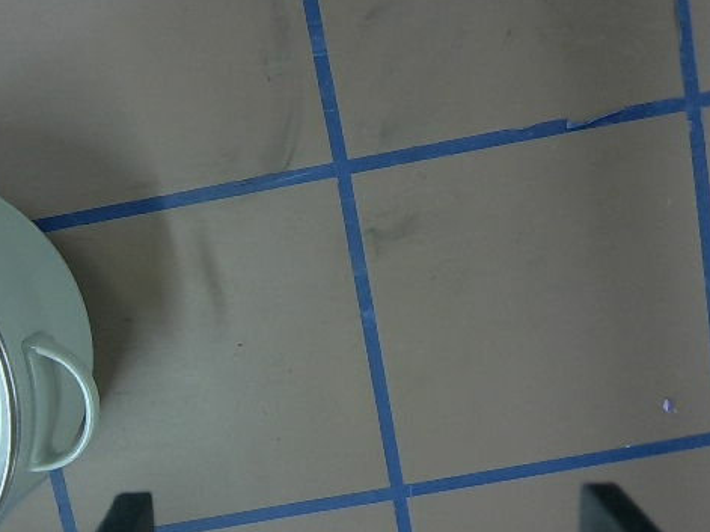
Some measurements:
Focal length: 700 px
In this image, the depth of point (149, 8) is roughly 44 cm.
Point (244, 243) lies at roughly 48 cm from the camera.
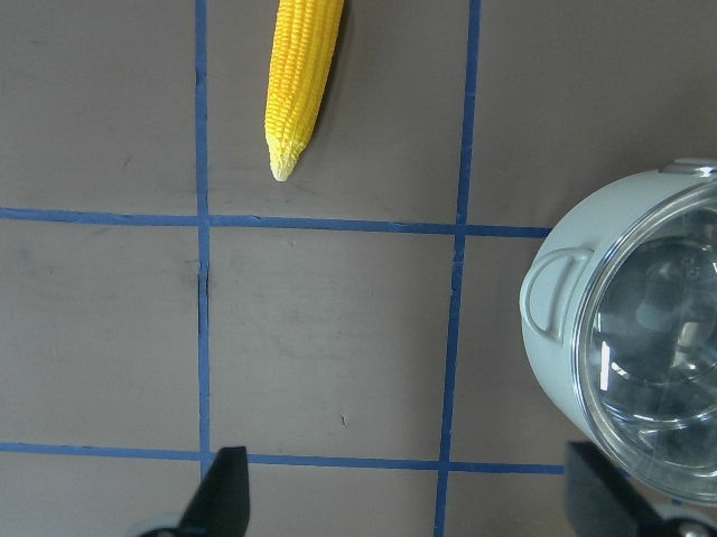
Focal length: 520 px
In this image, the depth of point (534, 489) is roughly 52 cm.
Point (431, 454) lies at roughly 51 cm from the camera.
